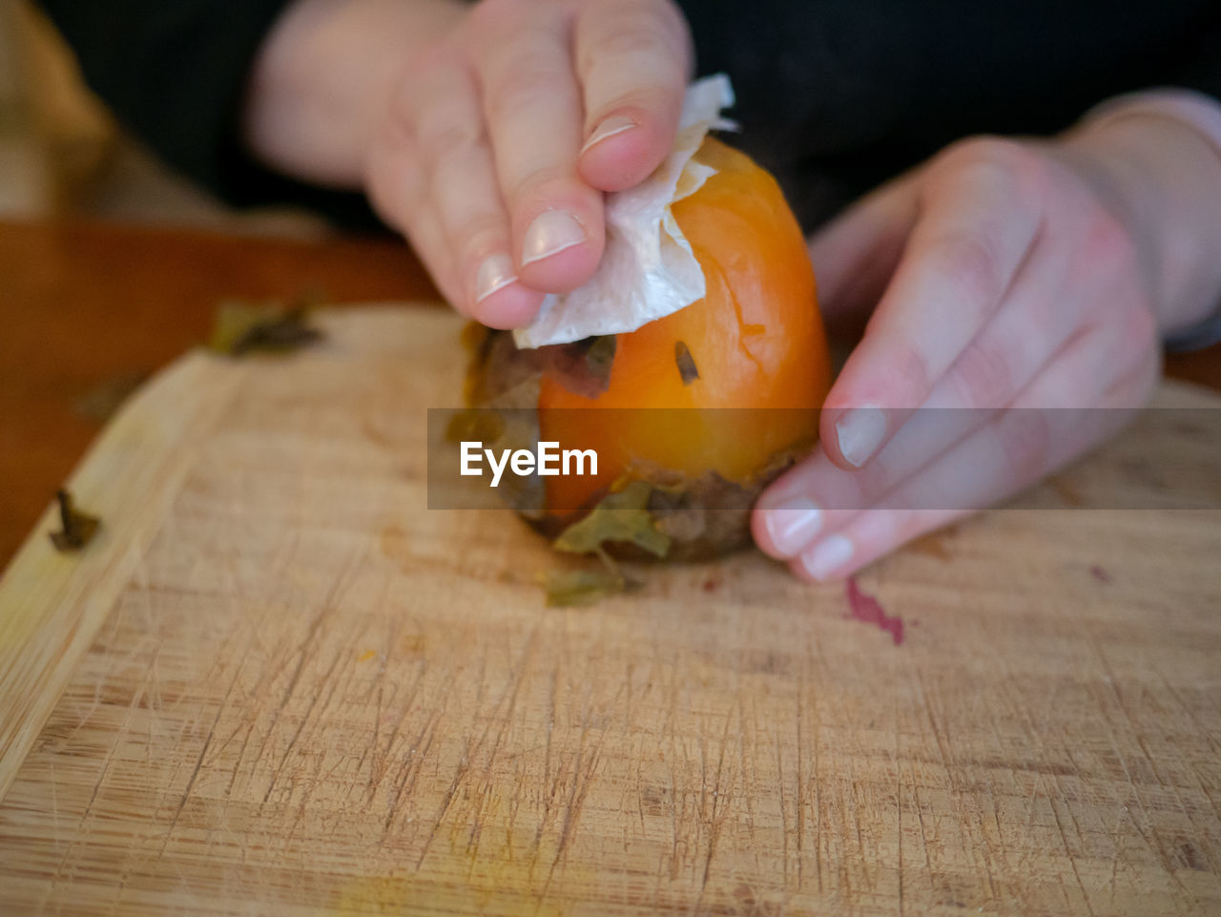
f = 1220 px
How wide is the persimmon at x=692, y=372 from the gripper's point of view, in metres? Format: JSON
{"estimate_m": 0.064}
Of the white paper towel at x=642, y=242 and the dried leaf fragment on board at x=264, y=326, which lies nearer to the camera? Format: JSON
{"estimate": "white paper towel"}
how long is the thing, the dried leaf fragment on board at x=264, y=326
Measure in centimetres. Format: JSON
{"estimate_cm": 2.9}
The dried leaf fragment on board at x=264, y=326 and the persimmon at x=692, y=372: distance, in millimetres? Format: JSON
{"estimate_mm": 144}
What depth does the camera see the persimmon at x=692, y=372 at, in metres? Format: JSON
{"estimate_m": 0.233}
